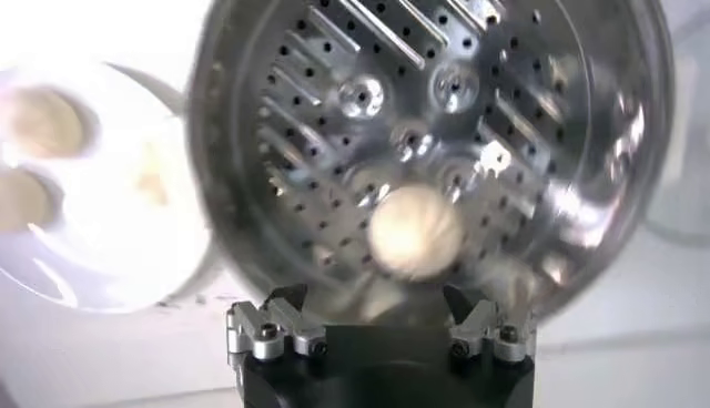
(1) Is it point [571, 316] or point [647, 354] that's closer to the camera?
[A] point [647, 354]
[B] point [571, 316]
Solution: A
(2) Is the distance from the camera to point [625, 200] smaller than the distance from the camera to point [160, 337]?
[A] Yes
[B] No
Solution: A
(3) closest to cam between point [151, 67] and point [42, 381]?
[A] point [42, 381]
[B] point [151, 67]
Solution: B
